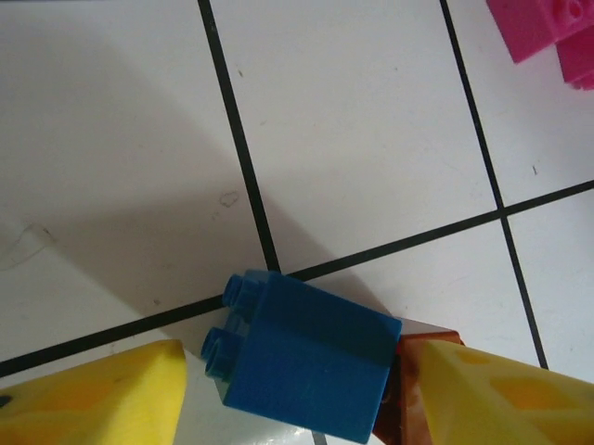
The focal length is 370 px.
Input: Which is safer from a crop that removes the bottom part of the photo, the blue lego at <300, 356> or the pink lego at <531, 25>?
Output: The pink lego.
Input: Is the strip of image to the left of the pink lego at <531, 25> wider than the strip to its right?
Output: Yes.
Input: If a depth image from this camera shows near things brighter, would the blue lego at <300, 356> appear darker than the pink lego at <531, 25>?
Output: No.
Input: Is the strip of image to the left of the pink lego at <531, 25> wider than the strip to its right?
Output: Yes.
